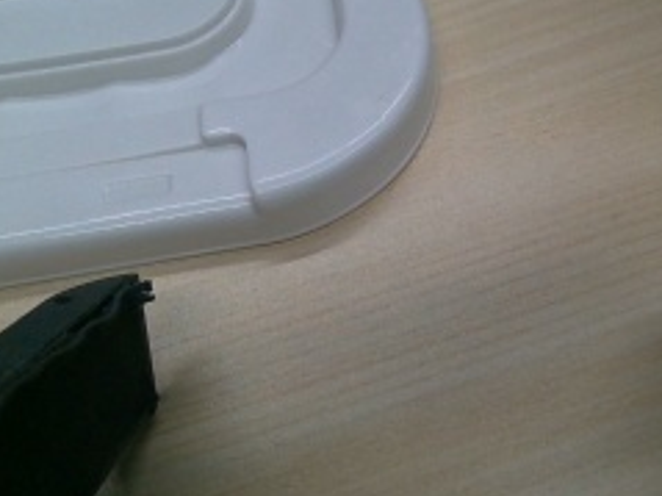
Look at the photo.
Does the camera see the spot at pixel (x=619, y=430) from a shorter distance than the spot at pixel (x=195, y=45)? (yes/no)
Yes.
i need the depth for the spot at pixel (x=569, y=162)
Its depth is about 11.7 cm.
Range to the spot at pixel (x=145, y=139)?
Somewhere near 11.7 cm.
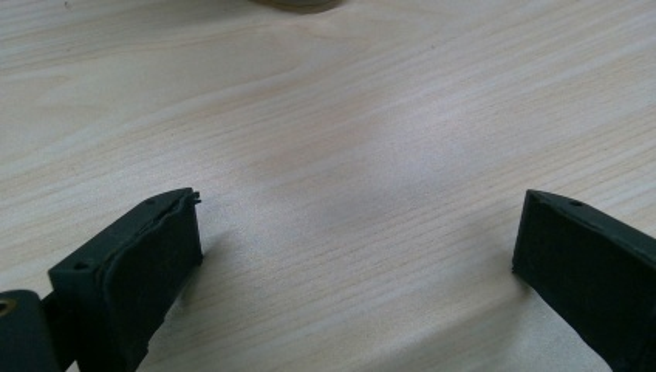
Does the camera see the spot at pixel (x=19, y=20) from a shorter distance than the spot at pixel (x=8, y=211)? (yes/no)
No.
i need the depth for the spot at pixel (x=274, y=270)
Its depth is about 9.9 cm.
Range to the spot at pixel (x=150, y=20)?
Somewhere near 14.5 cm.
